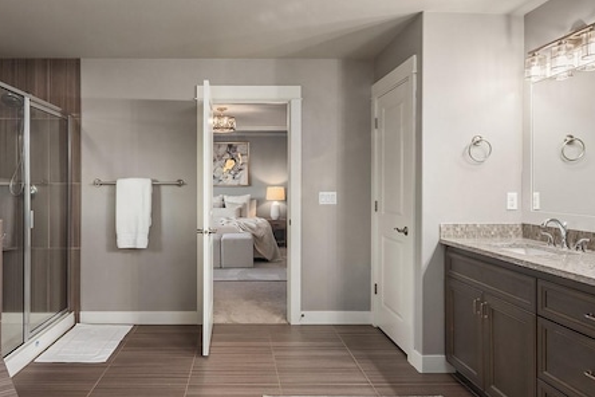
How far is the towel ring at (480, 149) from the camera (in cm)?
328.1
